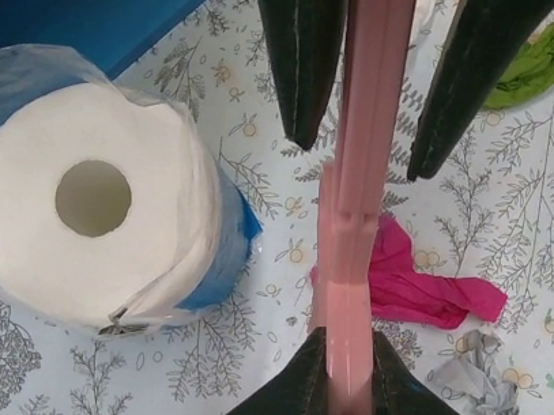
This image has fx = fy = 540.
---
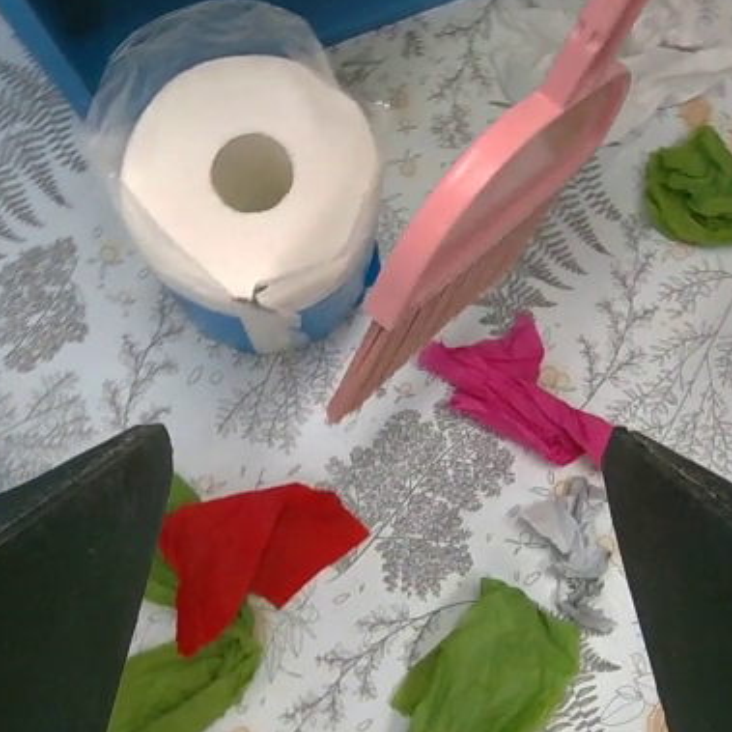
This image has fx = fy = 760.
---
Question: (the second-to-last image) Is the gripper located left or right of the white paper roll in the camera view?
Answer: right

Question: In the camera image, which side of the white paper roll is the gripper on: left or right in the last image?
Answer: right

